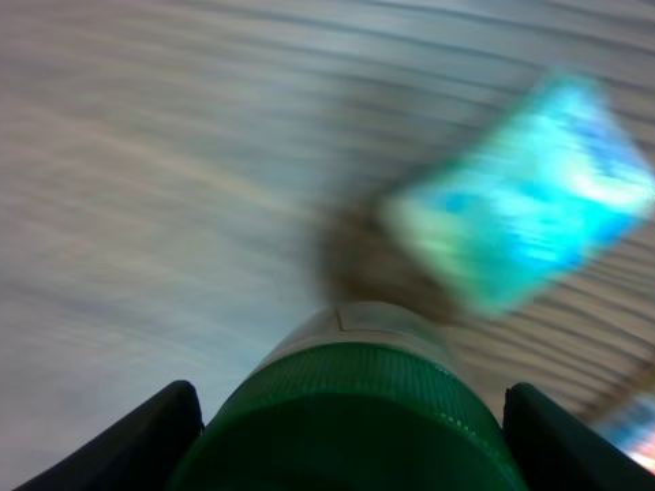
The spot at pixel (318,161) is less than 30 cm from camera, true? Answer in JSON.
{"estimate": true}

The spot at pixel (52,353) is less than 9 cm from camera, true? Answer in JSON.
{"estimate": false}

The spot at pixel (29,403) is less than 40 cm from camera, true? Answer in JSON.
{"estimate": true}

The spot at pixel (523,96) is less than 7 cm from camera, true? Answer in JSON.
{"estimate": false}

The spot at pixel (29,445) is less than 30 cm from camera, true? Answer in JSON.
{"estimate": true}

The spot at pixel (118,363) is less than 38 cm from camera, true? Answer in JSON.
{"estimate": true}

